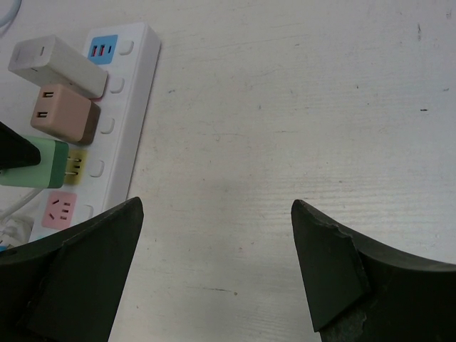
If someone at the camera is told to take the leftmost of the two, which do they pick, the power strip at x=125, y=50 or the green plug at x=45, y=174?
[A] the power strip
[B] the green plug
[B] the green plug
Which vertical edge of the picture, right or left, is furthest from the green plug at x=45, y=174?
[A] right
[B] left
[A] right
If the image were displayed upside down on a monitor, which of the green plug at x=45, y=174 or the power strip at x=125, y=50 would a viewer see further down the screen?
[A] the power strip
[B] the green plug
[A] the power strip
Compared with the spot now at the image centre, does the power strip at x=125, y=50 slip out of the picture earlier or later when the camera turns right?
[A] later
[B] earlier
[B] earlier
